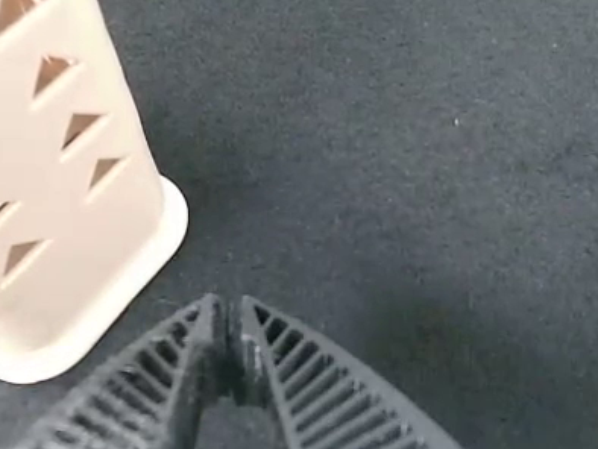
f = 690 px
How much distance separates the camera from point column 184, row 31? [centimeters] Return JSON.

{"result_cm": 23.4}

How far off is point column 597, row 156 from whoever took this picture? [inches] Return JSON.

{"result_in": 7.9}

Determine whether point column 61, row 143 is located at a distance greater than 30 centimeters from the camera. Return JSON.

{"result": false}

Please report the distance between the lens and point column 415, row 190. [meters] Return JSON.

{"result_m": 0.197}

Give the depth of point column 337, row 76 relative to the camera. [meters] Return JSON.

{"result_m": 0.220}

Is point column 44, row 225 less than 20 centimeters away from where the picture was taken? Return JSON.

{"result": true}

